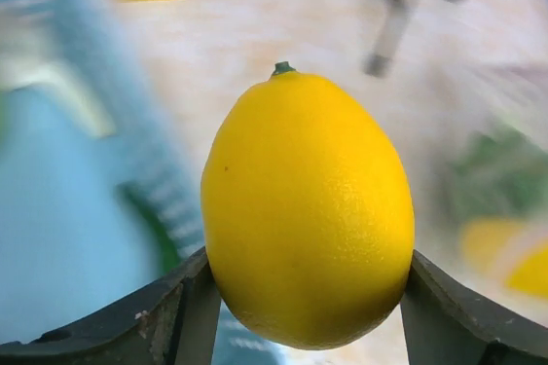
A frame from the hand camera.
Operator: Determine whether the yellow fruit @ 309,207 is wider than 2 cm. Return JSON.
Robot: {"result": true}
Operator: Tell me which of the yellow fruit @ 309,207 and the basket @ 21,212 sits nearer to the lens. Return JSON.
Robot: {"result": "yellow fruit"}
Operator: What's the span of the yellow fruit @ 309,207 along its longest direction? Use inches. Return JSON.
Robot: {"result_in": 3.1}
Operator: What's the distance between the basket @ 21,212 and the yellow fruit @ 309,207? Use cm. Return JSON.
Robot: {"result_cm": 25.8}
